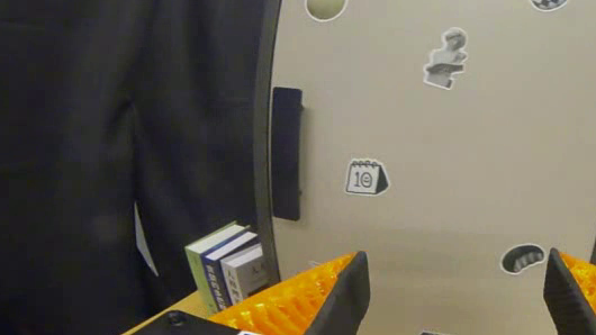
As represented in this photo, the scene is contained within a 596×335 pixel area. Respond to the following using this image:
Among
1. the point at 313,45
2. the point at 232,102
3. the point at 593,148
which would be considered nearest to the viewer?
the point at 593,148

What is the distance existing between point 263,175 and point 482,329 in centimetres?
31.5

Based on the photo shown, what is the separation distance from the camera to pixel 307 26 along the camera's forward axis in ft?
1.123

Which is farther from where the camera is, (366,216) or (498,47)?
(366,216)

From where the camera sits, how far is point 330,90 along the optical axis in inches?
13.67

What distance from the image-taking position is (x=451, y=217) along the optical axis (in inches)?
13.06

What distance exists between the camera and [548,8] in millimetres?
241

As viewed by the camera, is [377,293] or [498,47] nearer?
[498,47]

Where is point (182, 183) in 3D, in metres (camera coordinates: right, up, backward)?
(-0.361, -0.066, -1.095)

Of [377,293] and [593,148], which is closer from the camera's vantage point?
[593,148]

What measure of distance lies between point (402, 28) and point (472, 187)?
18.4 cm

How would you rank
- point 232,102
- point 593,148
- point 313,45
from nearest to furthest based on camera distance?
point 593,148 < point 313,45 < point 232,102

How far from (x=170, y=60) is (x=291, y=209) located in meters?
0.876

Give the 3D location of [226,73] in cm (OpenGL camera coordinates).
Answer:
(-20.8, 27.1, -97.0)

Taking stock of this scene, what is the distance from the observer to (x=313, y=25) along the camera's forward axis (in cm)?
34.0

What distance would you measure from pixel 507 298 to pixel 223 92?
34.04 inches

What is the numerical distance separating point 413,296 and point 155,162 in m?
0.962

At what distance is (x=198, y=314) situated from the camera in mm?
764

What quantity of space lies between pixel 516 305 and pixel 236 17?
968 millimetres

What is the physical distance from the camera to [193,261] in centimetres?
62.7

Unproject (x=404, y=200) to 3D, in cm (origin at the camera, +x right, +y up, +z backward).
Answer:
(10.1, -3.7, -34.6)

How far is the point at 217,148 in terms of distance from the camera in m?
1.015

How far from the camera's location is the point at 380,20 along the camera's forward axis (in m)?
0.311
